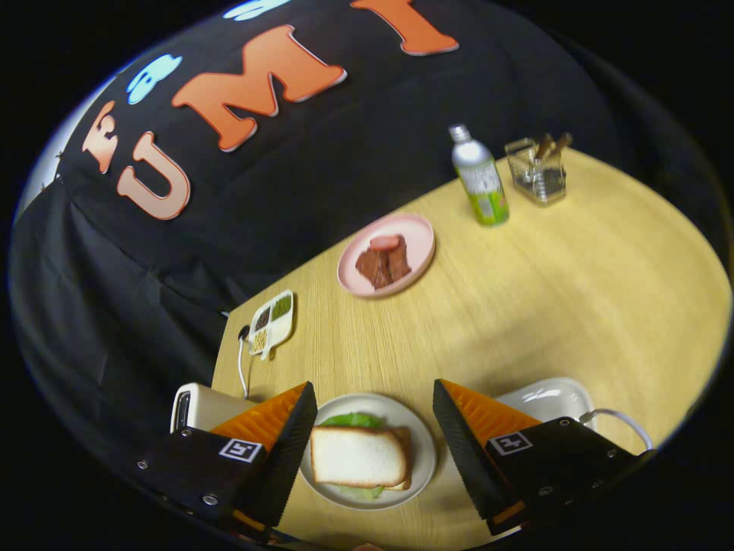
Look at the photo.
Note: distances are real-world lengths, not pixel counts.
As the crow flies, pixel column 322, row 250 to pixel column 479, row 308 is 541 mm.
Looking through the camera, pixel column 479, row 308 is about 325 mm away.
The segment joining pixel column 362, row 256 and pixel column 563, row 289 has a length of 382 mm.
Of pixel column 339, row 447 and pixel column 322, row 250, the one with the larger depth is pixel column 322, row 250.
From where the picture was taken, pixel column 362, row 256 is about 521 mm away.
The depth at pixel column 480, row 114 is 389 mm.
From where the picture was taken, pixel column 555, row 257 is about 299 mm away.
